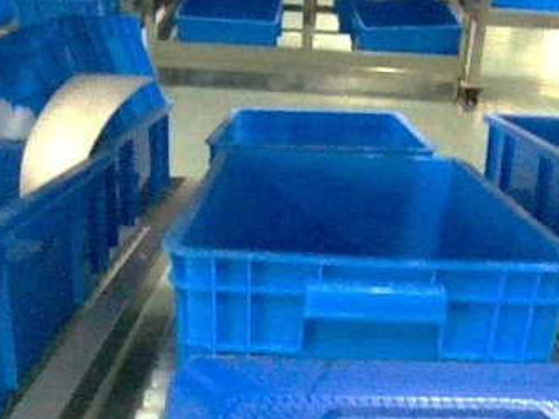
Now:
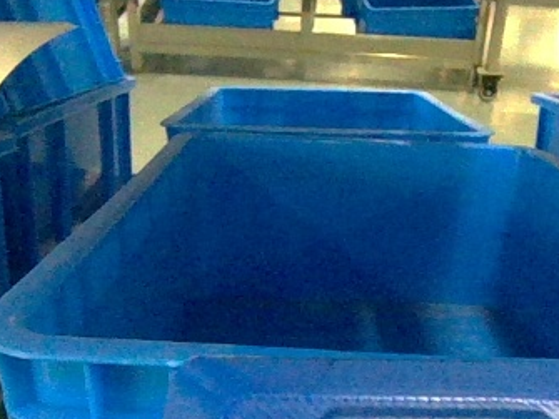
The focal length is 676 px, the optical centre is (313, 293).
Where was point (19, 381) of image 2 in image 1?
[181, 270]
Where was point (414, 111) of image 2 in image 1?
[388, 128]
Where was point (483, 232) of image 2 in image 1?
[428, 219]
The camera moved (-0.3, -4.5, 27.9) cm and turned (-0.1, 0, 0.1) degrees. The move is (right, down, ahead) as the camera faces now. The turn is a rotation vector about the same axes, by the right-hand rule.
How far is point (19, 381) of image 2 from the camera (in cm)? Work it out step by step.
In image 1: (181, 270)
Lens distortion: small
With the camera's turn undone = (181, 270) rotated by (0.1, 0, -0.1) degrees = (181, 269)
Disparity in x = 181 - 19 = 162 px
Pixels from centre = 181 - 313 = -132 px
Depth = (focal length * move right - pixels from centre * move ahead) / disparity = (676 * (-0.3) - (-132) * 27.9) / 162 = (-202.8 - (-3682.8)) / 162 = 3480 / 162 = 21.5 cm
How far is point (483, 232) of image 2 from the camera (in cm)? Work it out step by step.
In image 1: (428, 219)
Lens distortion: small
With the camera's turn undone = (428, 219) rotated by (0.1, 0, -0.1) degrees = (428, 218)
Disparity in x = 428 - 483 = -55 px
Pixels from centre = 428 - 313 = 115 px
Depth = (focal length * move right - pixels from centre * move ahead) / disparity = (676 * (-0.3) - 115 * 27.9) / (-55) = (-202.8 - 3208.5) / (-55) = -3411.3 / (-55) = 62.0 cm
